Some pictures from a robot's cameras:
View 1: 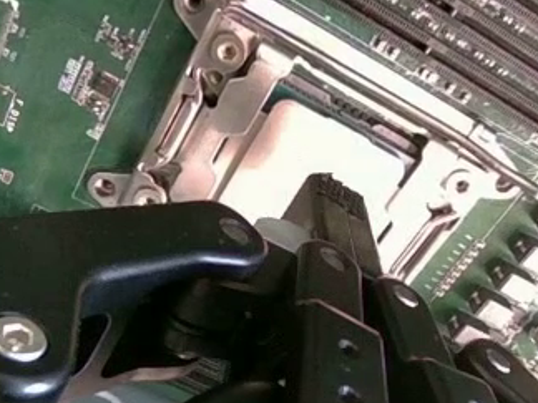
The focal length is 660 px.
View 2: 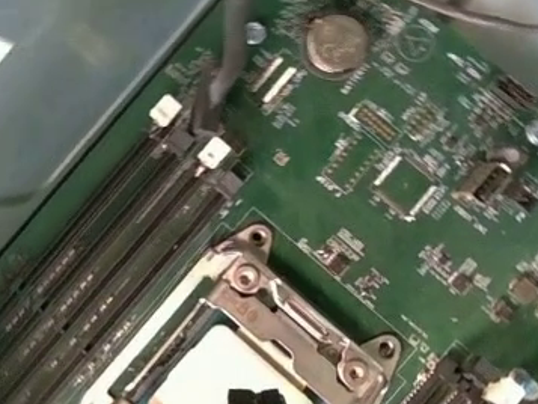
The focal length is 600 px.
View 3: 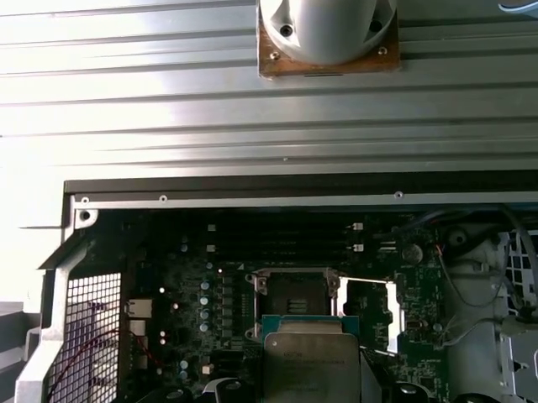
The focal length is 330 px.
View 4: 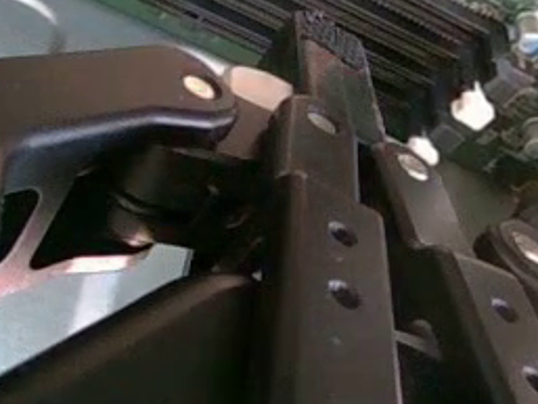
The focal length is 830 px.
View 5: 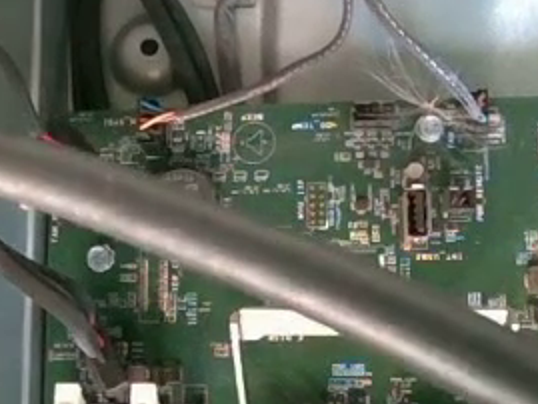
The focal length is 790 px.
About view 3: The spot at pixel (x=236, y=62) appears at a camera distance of 39.1 cm.
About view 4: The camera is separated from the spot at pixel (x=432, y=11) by 18.9 cm.
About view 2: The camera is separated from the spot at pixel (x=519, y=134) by 21.0 cm.
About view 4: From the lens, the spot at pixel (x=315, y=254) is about 9.0 cm away.
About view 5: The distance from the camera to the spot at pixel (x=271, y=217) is 22.7 cm.
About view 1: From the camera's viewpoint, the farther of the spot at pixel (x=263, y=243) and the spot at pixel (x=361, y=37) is the spot at pixel (x=361, y=37).
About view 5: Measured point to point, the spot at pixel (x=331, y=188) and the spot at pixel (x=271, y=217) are 1.9 cm apart.
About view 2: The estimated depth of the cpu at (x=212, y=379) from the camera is 19.7 cm.
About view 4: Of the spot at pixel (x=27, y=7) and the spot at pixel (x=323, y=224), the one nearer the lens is the spot at pixel (x=323, y=224).
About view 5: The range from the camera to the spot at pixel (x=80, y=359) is 21.6 cm.
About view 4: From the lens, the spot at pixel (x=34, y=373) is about 7.0 cm away.
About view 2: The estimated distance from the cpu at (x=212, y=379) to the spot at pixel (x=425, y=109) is 11.4 cm.
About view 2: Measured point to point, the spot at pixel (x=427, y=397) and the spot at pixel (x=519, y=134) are 9.1 cm apart.
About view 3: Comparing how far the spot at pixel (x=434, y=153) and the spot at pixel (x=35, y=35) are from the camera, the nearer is the spot at pixel (x=434, y=153).
